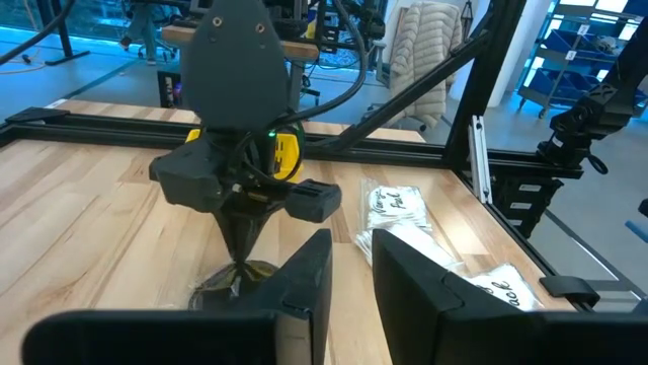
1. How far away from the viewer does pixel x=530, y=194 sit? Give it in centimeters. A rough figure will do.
65 centimeters
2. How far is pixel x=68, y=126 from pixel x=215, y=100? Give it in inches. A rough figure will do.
19 inches
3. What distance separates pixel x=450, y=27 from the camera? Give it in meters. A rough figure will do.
2.63 meters
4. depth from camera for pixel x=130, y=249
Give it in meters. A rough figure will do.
0.34 meters
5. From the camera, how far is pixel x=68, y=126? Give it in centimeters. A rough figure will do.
52 centimeters
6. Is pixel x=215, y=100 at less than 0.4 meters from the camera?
Yep
